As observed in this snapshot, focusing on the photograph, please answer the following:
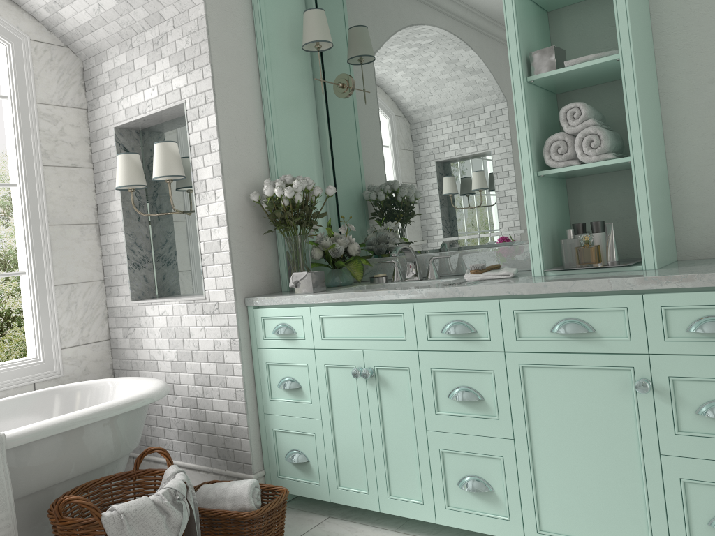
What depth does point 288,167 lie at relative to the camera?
143 inches

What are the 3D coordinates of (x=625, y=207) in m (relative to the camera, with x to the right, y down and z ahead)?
(1.24, -0.16, 2.86)

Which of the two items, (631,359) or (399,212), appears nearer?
(631,359)

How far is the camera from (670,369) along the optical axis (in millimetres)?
2120

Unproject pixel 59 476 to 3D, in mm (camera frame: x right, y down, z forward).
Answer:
(-1279, 1004, 2650)

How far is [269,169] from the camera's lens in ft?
11.8

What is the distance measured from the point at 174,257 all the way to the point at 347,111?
1401 mm

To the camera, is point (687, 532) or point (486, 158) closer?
point (687, 532)

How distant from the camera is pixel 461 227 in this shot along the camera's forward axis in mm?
3352

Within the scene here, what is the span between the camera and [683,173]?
107 inches

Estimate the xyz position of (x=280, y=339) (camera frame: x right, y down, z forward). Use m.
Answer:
(-0.40, 0.51, 3.21)

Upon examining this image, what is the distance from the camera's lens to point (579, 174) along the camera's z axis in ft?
9.28

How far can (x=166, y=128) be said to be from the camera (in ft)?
12.6

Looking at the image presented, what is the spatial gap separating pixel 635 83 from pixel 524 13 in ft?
2.08

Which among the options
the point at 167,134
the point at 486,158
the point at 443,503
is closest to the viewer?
the point at 443,503

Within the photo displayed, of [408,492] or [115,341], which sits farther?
[115,341]

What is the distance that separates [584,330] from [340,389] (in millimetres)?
1233

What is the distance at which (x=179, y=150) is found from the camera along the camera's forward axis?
12.4 ft

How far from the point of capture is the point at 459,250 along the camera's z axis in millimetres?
3355

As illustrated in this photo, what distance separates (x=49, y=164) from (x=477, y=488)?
3062 millimetres

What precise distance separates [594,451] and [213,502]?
1.64 meters

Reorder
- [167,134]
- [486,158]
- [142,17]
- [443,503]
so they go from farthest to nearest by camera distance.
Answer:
[167,134]
[142,17]
[486,158]
[443,503]

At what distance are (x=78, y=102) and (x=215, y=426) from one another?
2.23m
